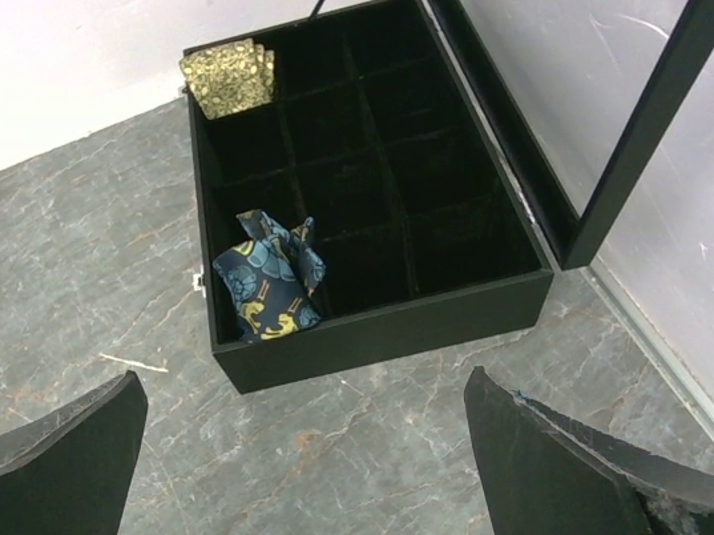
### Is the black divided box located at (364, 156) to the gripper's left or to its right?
Right

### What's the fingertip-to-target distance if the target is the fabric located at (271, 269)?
23.9 centimeters

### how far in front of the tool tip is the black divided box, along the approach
34.2 centimeters

